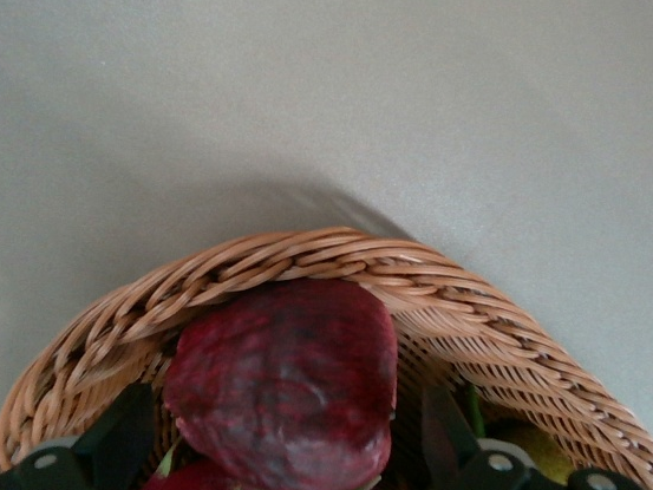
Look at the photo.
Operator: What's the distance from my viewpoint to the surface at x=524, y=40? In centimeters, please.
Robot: 21.0 centimeters, roughly.
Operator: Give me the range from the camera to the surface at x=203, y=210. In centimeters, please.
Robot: I'd estimate 21.0 centimeters.
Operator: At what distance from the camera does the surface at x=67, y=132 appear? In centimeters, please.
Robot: I'd say 19.2 centimeters.
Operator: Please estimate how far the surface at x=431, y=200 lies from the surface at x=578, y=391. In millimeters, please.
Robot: ~105 millimeters
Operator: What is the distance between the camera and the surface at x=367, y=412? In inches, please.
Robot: It's roughly 5.3 inches from the lens.
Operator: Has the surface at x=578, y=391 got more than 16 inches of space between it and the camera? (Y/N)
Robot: N
